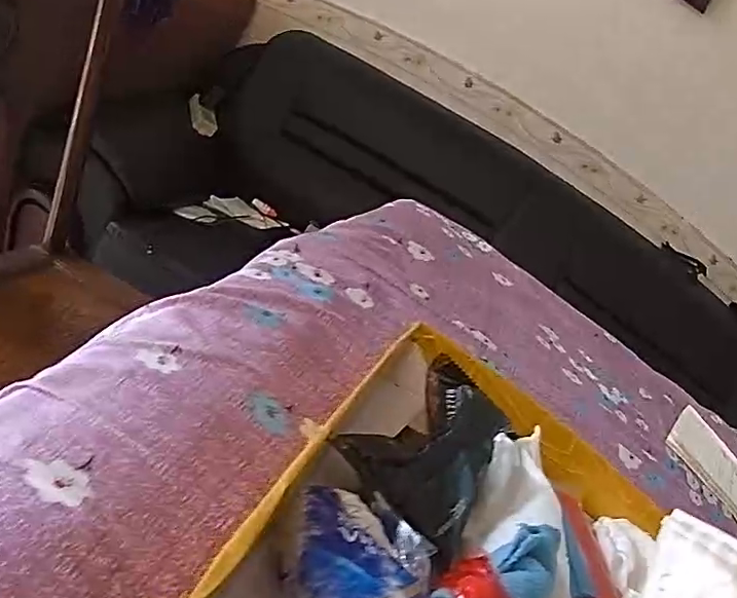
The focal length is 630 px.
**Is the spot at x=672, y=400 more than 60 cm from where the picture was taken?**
yep

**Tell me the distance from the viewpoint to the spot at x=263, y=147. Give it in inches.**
Maybe 63 in.

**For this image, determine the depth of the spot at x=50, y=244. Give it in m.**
It's about 0.83 m away.

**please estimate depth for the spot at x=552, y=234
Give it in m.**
Depth: 1.64 m.

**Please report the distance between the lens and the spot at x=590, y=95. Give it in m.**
I'd estimate 1.73 m.

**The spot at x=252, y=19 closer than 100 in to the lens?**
yep

